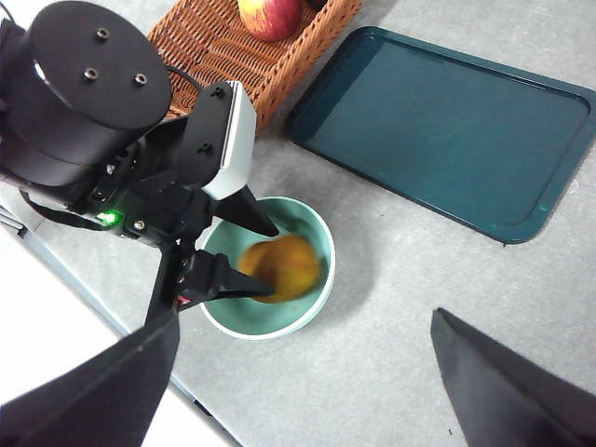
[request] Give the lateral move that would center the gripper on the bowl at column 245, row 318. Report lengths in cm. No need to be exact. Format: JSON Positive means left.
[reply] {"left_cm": 5}
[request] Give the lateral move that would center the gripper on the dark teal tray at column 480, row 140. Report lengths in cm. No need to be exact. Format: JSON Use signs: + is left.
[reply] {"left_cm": -16}
